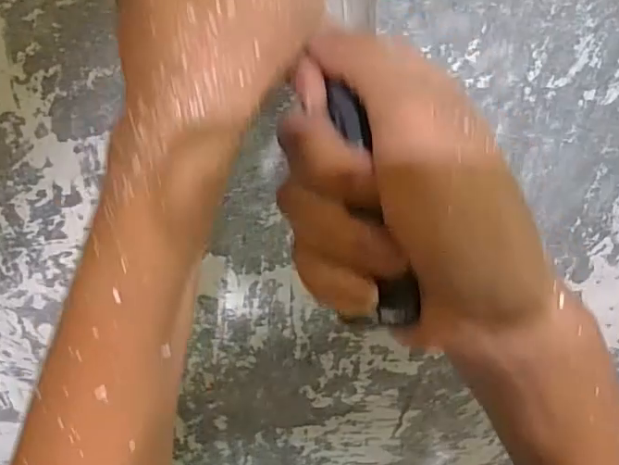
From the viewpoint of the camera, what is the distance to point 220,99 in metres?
0.168

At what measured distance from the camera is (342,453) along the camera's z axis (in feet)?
1.871

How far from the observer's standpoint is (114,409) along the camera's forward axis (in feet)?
0.597

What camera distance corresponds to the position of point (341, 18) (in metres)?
0.203

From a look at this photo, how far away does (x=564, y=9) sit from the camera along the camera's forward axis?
0.869 ft

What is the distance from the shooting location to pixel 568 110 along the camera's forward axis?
307mm

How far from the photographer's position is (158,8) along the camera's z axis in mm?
166

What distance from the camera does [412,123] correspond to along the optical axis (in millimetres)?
165

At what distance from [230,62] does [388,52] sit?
5.1 centimetres

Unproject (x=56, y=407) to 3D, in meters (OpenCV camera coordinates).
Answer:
(-0.090, 0.062, 0.182)

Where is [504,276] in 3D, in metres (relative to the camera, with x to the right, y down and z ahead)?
(0.060, 0.012, 0.167)

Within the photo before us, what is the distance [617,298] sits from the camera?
0.429 metres

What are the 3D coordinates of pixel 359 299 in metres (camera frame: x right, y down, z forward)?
(0.017, 0.022, 0.188)
